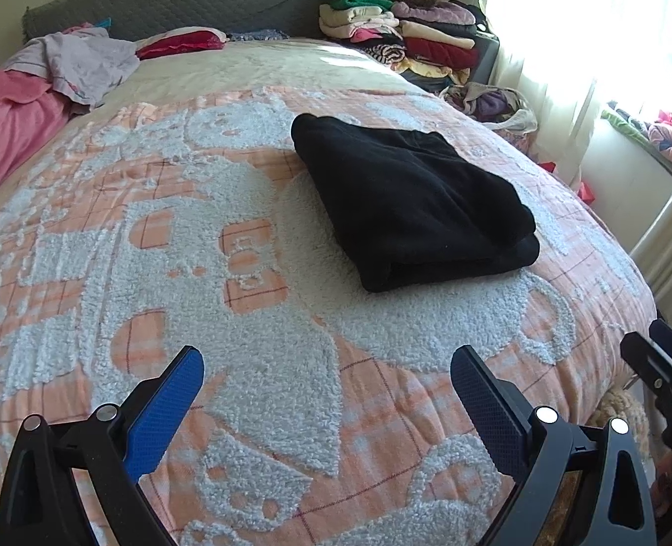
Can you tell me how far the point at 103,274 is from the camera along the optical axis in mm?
209

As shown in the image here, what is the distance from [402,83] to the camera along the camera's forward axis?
0.81 m

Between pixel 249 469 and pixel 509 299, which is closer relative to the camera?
pixel 249 469

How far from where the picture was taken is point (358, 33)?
1.29 metres

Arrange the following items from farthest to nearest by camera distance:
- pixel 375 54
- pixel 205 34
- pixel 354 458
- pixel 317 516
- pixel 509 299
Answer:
pixel 375 54 → pixel 205 34 → pixel 509 299 → pixel 354 458 → pixel 317 516

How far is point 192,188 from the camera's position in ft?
0.98

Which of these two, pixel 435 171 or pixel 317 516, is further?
pixel 435 171

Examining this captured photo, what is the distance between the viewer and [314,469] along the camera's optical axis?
0.15 m

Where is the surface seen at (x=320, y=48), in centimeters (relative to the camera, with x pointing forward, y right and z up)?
(113.2, -6.0, 102.8)

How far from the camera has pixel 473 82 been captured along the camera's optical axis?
140.8 centimetres

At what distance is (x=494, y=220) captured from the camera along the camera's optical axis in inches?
9.85

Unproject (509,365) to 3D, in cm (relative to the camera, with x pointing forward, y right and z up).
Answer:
(21.3, 14.2, -7.5)

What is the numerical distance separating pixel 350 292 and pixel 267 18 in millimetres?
2032

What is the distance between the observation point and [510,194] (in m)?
0.25

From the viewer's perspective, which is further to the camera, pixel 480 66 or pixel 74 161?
pixel 480 66

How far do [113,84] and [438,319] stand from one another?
105.3 cm

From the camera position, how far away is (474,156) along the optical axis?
47.5 centimetres

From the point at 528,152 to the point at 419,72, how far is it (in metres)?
0.77

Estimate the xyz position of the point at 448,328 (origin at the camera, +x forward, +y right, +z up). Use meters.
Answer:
(0.226, 0.088, -0.043)

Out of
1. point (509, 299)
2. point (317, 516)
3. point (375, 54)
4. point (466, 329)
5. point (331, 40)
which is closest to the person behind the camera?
point (317, 516)

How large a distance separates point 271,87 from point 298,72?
257mm

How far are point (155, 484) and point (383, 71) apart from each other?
3.840ft

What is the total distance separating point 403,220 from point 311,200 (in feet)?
0.41
